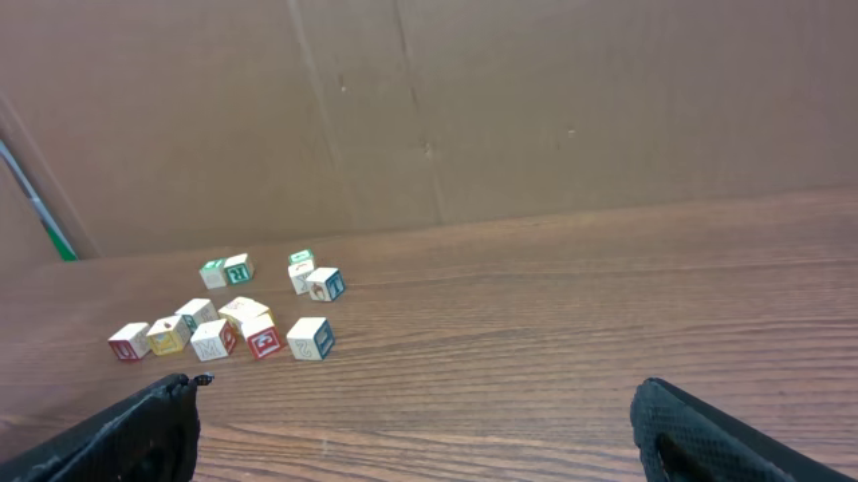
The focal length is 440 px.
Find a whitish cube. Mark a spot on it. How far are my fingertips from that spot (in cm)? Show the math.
Where the fingertips would meet: at (424, 398), depth ≈ 9.5 cm
Whitish cube: at (311, 340), depth ≈ 41.0 cm
Forward = object depth − fingertip depth = 41.0 − 9.5 = 31.5 cm
Right of the fingertips ≈ -10.7 cm
Down from the fingertips ≈ 6.1 cm
Distance = √(forward² + right² + down²) = √(31.5² + (-10.7)² + 6.1²) = 33.8 cm
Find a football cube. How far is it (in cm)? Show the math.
Position in the image: (129, 346)
Edges: (129, 324), (129, 360)
Apparent span = 360 − 324 = 36 px
Real span ≈ 4.0 cm
Distance = focal length × real span ÷ apparent span = 440 × 4.0 ÷ 36 = 48.9 cm
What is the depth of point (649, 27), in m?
0.487
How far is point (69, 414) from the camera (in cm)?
42.8
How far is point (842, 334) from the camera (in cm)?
31.8
